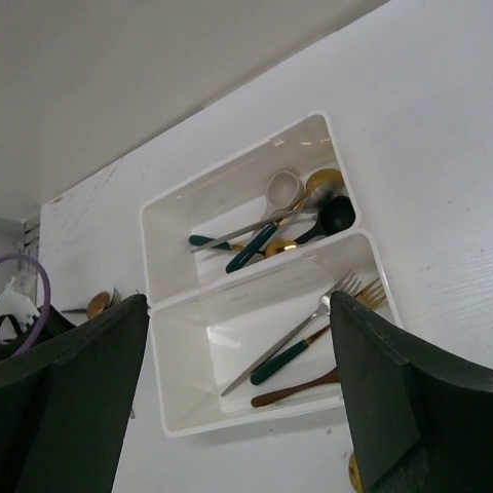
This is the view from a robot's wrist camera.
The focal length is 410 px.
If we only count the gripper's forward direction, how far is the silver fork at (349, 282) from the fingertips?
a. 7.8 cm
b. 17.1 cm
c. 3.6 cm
b
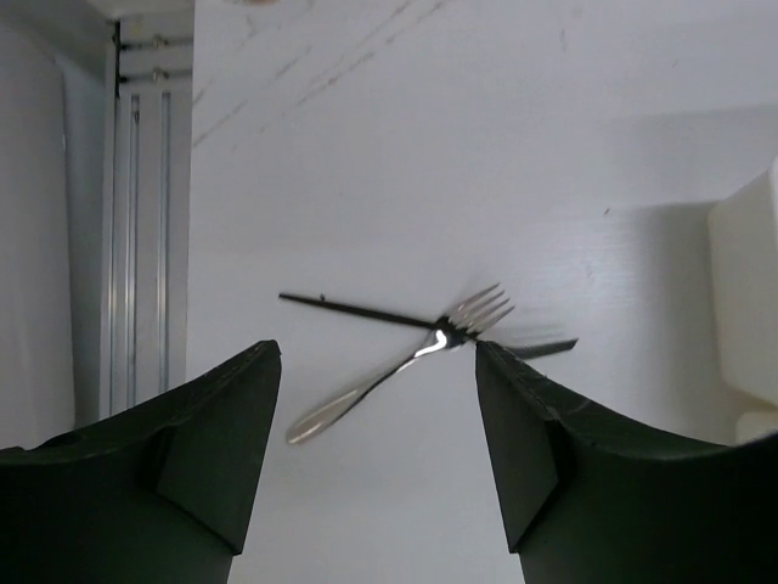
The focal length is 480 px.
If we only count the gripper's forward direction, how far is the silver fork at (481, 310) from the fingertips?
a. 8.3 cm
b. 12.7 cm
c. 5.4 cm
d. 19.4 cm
b
